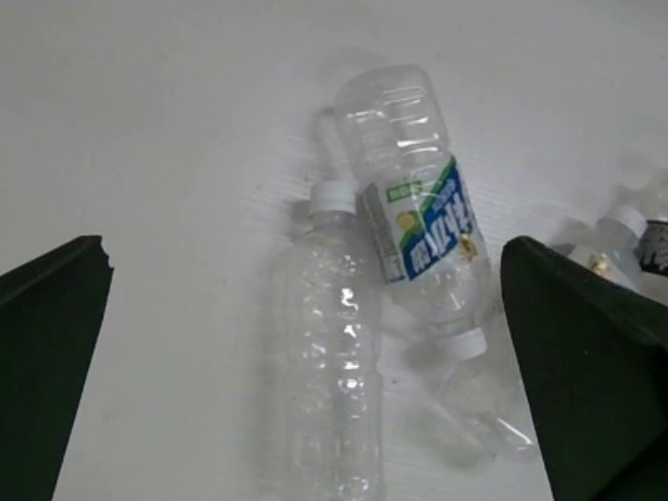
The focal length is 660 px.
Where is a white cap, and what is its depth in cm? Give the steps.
Pixel: (333, 194)
Opposite edges: (311, 197), (354, 197)
Size in pixels = 354 - 311 = 43 px
Actual size ≈ 2.9 cm
Distance = focal length * actual size / size in pixels = 660 * 2.9 / 43 = 44.5 cm
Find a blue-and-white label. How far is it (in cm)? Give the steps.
Pixel: (421, 219)
Opposite edges: (375, 237), (470, 206)
Size in pixels = sqrt((470 - 375)^2 + (237 - 206)^2) = 100 px
Actual size ≈ 6.5 cm
Distance = focal length * actual size / size in pixels = 660 * 6.5 / 100 = 42.9 cm
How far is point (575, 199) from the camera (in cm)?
51.4
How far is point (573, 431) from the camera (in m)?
0.11
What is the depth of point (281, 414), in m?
0.42
